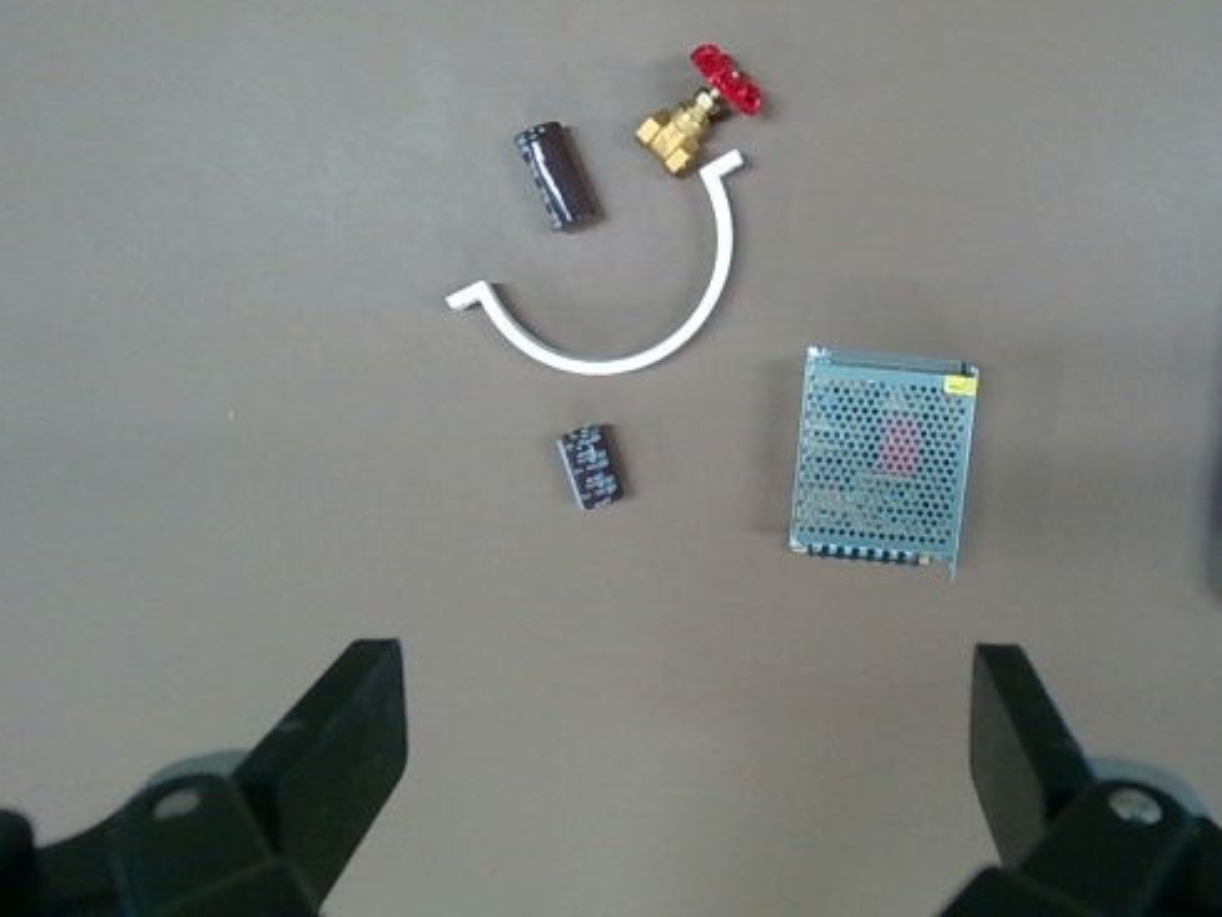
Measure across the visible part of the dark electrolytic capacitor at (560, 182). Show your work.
Actual size ≈ 6.4 cm
Opposite edges: (537, 127), (580, 227)
Apparent size = √((580 - 537)² + (227 - 127)²) = 109 px
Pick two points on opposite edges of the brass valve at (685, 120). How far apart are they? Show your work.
Actual size ≈ 6.9 cm
Opposite edges: (653, 153), (736, 70)
Apparent size = √((736 - 653)² + (153 - 70)²) = 117 px
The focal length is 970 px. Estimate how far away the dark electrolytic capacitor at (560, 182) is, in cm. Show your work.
Depth = focal length · actual size / apparent size = 970 · 6.4 / 109 = 57.0 cm
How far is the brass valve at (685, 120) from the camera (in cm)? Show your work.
Depth = focal length · actual size / apparent size = 970 · 6.9 / 117 = 57.2 cm
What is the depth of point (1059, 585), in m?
0.616
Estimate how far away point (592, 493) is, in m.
0.591
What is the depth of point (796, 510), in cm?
58.1
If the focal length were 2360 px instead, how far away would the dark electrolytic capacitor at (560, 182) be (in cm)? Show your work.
Depth = focal length · actual size / apparent size = 2360 · 6.4 / 109 = 138.6 cm
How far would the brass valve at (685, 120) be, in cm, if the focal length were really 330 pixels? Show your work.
Depth = focal length · actual size / apparent size = 330 · 6.9 / 117 = 19.5 cm
